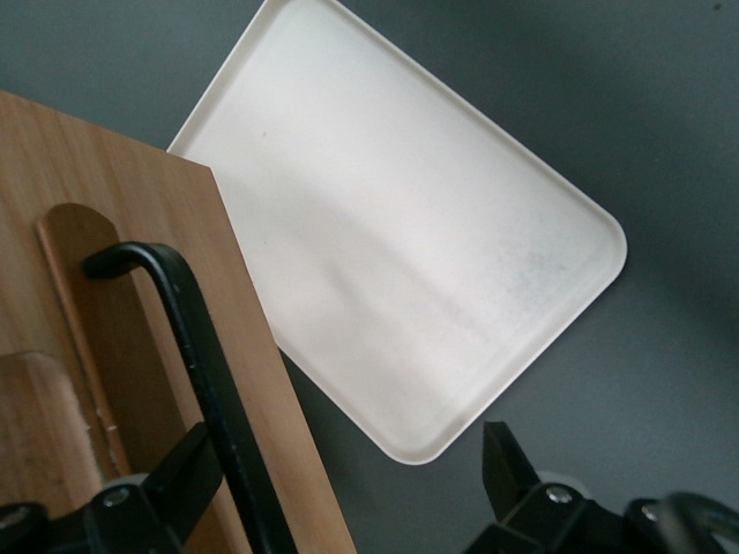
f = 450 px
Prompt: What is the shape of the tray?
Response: The tray is rectangular with rounded corners.

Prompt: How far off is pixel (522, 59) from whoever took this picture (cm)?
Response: 35.1 cm

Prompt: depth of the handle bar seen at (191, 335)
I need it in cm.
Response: 13.5 cm

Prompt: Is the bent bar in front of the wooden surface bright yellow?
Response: No, it is black.

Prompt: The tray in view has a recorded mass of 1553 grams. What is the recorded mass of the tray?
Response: The recorded mass of the tray is 1553 grams.

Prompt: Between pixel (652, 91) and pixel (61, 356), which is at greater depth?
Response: pixel (652, 91)

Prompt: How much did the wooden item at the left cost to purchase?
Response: The price of the wooden item cannot be determined from the photo.

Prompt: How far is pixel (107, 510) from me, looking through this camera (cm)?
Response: 9.4 cm

